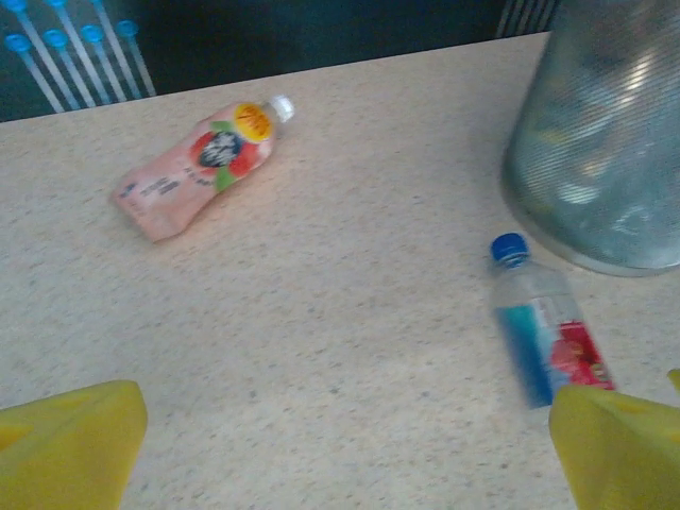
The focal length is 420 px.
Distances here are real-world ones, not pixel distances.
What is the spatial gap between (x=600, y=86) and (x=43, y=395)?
0.485 meters

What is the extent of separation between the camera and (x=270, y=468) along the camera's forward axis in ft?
0.976

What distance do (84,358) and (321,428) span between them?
0.203 meters

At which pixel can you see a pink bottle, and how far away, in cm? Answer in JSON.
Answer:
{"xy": [198, 170], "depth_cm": 39.1}

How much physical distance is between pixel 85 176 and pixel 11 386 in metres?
0.225

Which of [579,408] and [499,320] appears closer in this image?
[579,408]

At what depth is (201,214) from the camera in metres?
0.422

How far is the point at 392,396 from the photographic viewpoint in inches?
12.90

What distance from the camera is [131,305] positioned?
0.365m

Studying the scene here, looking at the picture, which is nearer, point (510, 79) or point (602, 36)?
point (602, 36)

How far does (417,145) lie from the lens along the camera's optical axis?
488mm

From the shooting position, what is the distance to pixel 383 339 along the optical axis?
35.4 centimetres

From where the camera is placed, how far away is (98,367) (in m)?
0.334

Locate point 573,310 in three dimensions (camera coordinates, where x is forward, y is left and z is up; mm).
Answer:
(318, -181, -44)

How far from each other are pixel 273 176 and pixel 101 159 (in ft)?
0.645

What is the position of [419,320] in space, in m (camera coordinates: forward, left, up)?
(0.365, -0.070, -0.058)

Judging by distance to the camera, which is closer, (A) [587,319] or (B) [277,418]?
(B) [277,418]

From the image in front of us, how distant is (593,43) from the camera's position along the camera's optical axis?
29.0 cm
